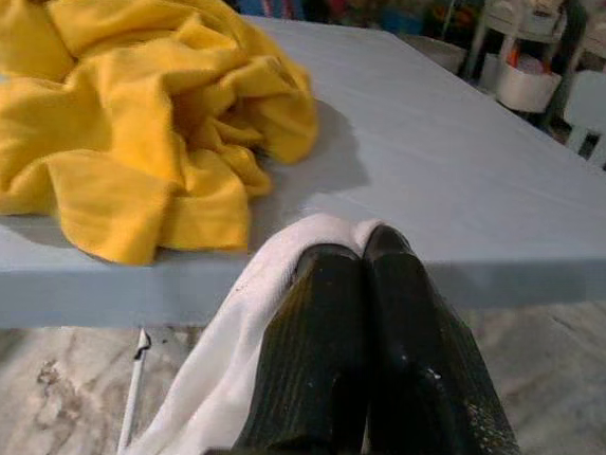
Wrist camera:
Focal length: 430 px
Input: Tell me the distance from the viewpoint to the white cloth located at (x=293, y=243). (in metres) Answer in JSON.
Output: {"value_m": 0.092}
Input: Would the surface at (x=220, y=17) be more than 0.5 m from the camera in this shot? Answer in JSON.
Output: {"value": false}
Input: How much further away from here is the surface at (x=0, y=251) than the surface at (x=219, y=399)? (in metres) Answer in JSON.
Output: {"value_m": 0.139}
Input: How far away from the viewer does the surface at (x=363, y=198) sit? (in metres) Answer in JSON.
Output: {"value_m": 0.292}
Input: How far are the surface at (x=220, y=17) and the white cloth located at (x=293, y=243) from each other? (in metres) Answer in JSON.
Output: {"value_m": 0.301}
Input: What depth does the camera see the surface at (x=38, y=22) at? (in metres) Answer in JSON.
Output: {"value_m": 0.302}
Input: Say the depth of the surface at (x=42, y=176). (in metres) Answer in JSON.
Output: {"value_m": 0.217}
Input: What is the distance between the camera and the surface at (x=24, y=400)? (in metres) Answer in JSON.
Output: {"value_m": 0.933}
